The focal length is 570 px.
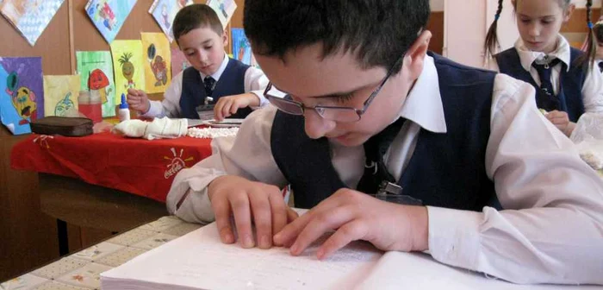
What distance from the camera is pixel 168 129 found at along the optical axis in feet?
5.01

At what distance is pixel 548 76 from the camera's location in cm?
185

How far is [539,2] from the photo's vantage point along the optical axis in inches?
71.4

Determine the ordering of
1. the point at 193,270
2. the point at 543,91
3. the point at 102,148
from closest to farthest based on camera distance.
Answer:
the point at 193,270 < the point at 102,148 < the point at 543,91

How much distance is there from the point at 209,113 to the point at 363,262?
1574 millimetres

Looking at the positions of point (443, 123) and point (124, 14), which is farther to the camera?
point (124, 14)

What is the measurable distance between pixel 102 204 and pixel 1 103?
1.91 ft

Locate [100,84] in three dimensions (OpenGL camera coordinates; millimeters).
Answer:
(-769, 232, -2174)

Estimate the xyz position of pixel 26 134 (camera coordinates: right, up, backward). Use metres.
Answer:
(-0.92, 0.04, -1.90)

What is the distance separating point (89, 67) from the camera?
2131 mm

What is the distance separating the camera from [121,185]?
148 centimetres

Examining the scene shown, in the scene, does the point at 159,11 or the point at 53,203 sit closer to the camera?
the point at 53,203

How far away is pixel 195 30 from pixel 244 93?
1.02 feet

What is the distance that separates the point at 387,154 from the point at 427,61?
0.13 metres

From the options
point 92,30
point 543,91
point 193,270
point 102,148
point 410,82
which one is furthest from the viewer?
point 92,30

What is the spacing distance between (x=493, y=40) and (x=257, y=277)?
1.79 meters

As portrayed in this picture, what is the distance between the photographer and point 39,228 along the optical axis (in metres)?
2.04

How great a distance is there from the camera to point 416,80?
72cm

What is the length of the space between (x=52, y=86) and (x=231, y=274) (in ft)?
5.58

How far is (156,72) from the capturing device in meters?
2.49

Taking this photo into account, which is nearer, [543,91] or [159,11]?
[543,91]

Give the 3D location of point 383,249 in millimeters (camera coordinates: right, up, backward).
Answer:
(84, -107, -581)

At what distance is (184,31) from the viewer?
7.02ft
